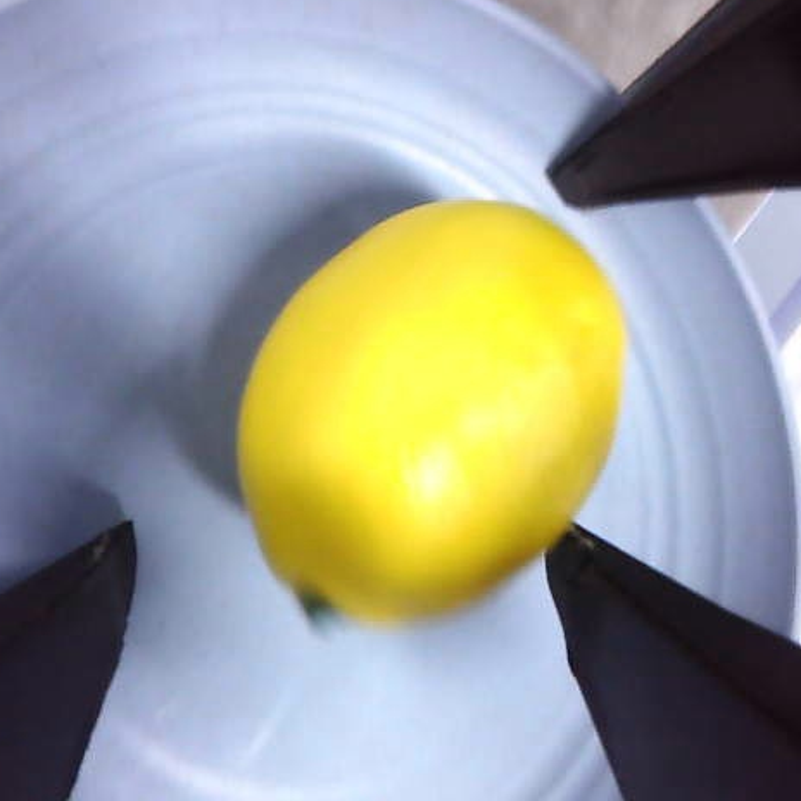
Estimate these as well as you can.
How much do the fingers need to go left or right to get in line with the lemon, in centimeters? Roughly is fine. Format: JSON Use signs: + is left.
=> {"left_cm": -1}
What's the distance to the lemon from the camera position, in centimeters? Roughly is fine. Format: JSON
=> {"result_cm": 10}
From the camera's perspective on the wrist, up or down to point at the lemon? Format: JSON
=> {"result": "up"}
